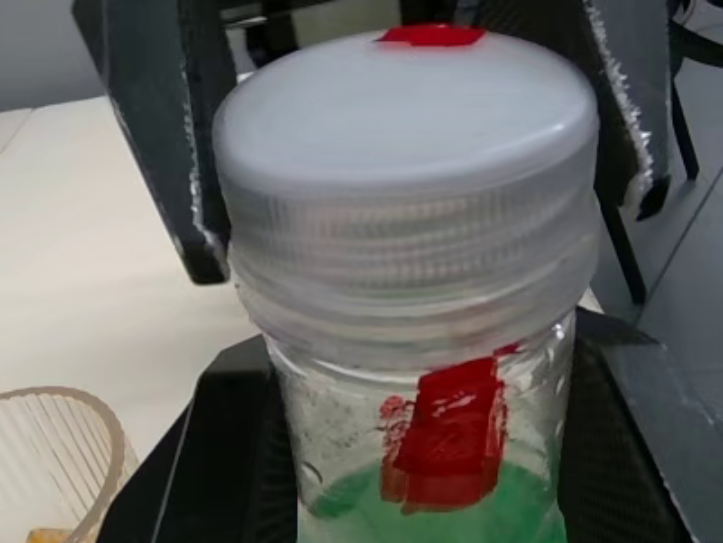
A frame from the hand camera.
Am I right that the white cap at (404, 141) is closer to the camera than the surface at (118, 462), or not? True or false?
True.
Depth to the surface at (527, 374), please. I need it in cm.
Seen from the camera, the surface at (527, 374) lies at a depth of 6.8 cm.
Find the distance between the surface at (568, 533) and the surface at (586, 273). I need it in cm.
The actual distance between the surface at (568, 533) and the surface at (586, 273) is close to 3.2 cm.
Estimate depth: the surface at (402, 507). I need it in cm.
Relative to the camera, the surface at (402, 507) sits at a depth of 7.5 cm.
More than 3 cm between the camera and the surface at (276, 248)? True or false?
True.
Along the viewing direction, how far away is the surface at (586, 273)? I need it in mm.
Looking through the camera, the surface at (586, 273) is about 67 mm away.
